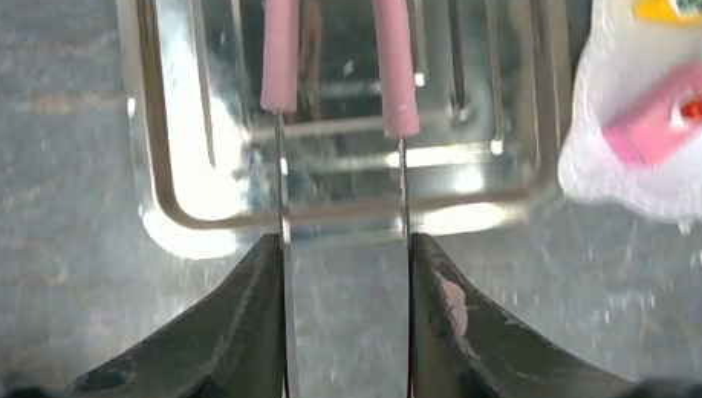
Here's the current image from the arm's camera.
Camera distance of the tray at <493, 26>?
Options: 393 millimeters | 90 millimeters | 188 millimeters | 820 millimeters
393 millimeters
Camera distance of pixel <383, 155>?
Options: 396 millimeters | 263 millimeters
396 millimeters
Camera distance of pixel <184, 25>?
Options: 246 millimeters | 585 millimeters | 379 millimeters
379 millimeters
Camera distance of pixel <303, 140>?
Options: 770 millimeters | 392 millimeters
392 millimeters
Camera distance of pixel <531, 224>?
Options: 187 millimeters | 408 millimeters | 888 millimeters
408 millimeters
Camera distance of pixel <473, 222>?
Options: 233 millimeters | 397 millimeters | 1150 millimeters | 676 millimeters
397 millimeters
